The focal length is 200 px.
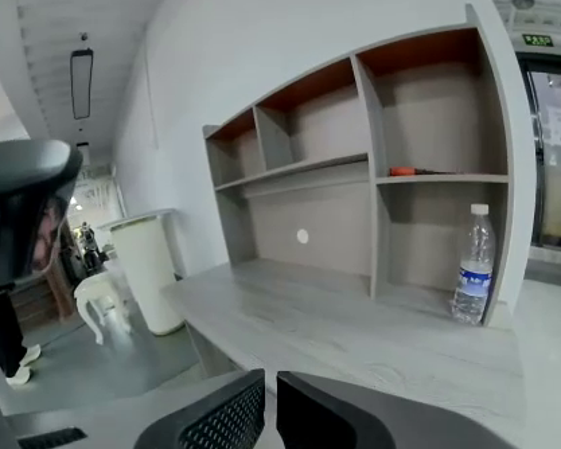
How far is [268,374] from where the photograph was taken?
255mm

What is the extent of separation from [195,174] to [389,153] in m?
1.05

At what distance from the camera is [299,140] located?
0.66 meters

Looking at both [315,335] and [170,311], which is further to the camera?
[170,311]

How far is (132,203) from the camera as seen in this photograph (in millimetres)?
2777

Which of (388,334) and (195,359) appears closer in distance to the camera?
(388,334)

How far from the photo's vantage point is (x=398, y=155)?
46.3 cm

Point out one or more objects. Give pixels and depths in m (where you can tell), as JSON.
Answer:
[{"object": "bottle", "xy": [478, 262]}, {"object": "shelf", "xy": [373, 194], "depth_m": 0.409}]

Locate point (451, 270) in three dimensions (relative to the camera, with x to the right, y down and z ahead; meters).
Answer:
(0.424, 0.093, 0.413)

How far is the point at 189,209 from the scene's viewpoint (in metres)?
1.34

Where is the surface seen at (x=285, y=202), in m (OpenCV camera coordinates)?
(0.020, -0.081, 0.748)

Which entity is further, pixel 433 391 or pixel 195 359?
pixel 195 359

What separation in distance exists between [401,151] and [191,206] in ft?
4.02

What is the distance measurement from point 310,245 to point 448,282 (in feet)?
1.44

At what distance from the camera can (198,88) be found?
987 mm

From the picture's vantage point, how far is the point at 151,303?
3.268ft

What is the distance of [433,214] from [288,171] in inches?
15.48

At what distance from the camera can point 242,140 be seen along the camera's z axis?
82.9cm
